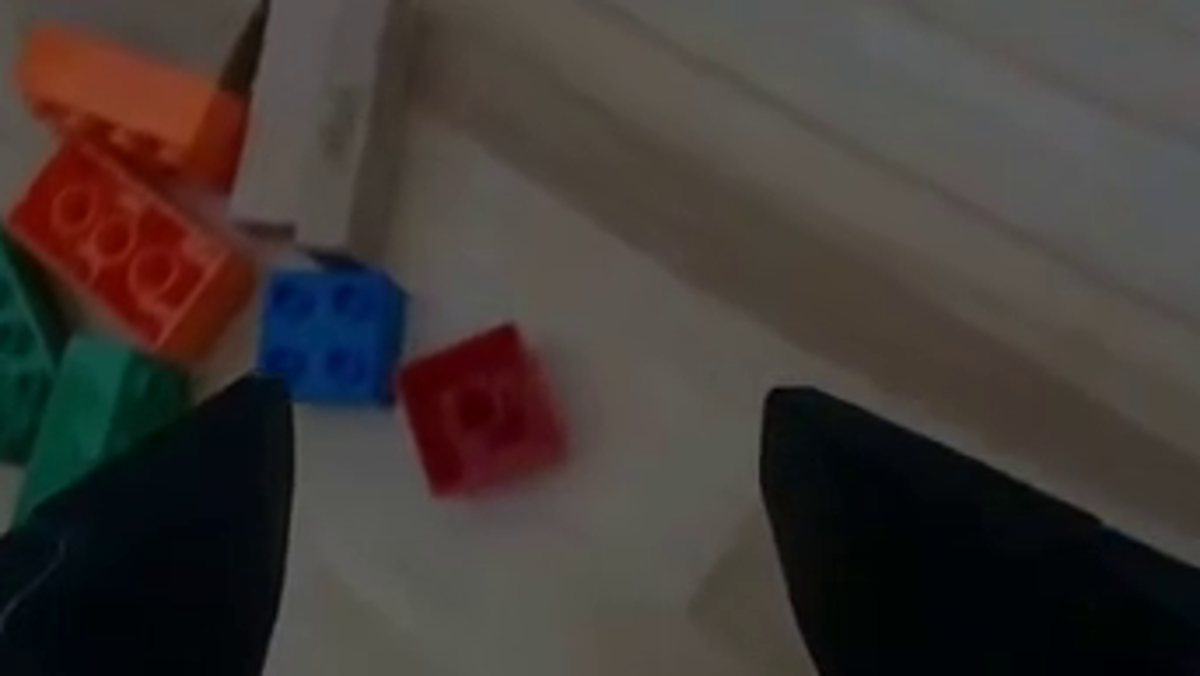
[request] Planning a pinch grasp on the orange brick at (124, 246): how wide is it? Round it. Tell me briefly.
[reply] 3 cm wide.
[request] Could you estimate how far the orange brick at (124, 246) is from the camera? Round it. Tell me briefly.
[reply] Roughly 31 cm.
